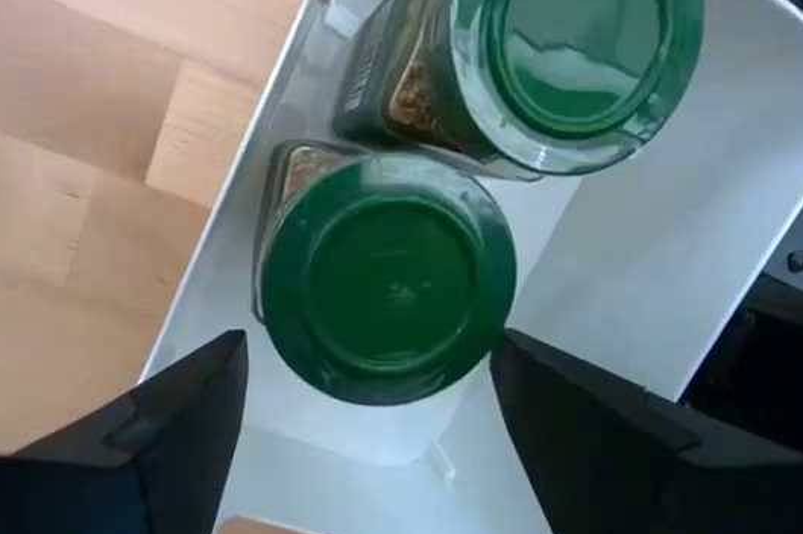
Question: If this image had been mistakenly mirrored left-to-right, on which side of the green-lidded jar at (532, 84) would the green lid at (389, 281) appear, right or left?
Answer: Right

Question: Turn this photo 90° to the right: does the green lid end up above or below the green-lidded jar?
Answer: Above

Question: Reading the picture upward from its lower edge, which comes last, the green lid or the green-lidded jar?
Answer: The green-lidded jar

